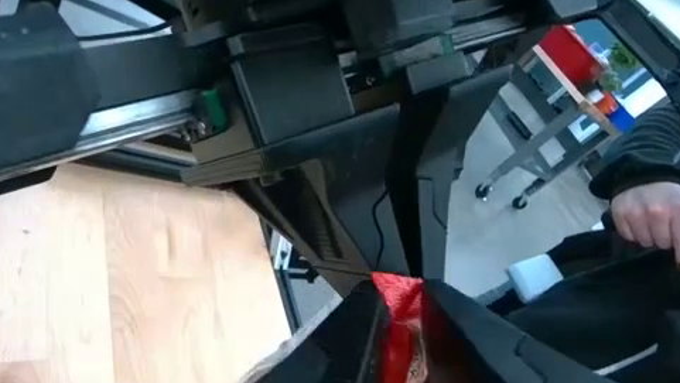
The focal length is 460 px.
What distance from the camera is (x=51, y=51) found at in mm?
63

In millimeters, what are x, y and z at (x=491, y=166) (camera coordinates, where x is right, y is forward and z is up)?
(1290, 3884, 215)

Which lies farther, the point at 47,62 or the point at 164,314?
the point at 164,314

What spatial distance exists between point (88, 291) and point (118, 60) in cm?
37.0

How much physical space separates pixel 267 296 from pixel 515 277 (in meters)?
0.766

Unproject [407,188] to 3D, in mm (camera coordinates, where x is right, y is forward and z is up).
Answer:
(18, 121, 1)

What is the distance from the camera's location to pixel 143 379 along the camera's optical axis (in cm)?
37.4

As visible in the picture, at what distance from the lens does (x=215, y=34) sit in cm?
9.2

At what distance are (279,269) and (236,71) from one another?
0.483m

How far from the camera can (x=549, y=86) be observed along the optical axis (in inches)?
149.89

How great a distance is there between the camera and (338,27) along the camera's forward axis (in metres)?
0.106

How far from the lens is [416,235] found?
4.83 inches

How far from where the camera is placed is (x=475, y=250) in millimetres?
2944

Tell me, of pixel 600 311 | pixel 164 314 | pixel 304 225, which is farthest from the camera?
pixel 600 311

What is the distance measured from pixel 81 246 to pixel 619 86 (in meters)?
3.665

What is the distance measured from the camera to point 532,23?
13.6 cm

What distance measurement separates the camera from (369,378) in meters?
0.072

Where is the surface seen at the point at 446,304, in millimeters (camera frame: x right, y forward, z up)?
(21, 87, -22)

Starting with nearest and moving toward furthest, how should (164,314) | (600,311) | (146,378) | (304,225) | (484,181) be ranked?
(304,225) < (146,378) < (164,314) < (600,311) < (484,181)

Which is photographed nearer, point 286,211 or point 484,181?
point 286,211

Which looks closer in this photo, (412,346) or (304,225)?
(412,346)

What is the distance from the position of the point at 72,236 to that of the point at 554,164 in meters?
3.961

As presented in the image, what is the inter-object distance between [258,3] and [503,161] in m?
3.761
